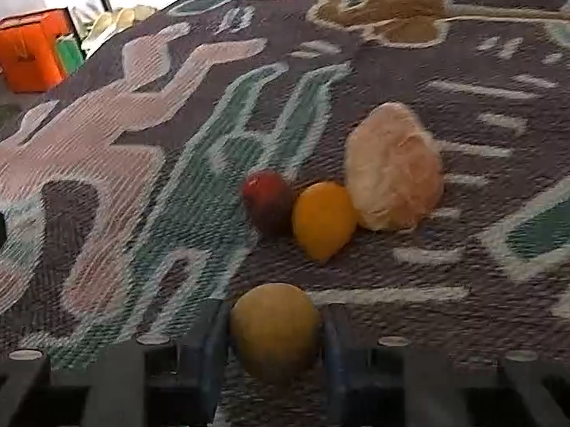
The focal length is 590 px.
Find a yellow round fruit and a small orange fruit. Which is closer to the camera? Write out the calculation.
Yellow round fruit: pixel (273, 320), depth: about 12.0 cm
Small orange fruit: pixel (323, 219), depth: about 20.7 cm
Comparison: 12.0 < 20.7
Closer: yellow round fruit
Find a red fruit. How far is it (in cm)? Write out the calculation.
Position in the image: (265, 191)
Edges: (267, 171), (267, 236)
Size in the image = 236 - 171 = 65 px
True size: about 2.5 cm
Depth = focal length * true size / size in the image = 590 * 2.5 / 65 = 22.7 cm
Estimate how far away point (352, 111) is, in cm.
28.4
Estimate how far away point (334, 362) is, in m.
0.101
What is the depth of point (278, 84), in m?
0.322
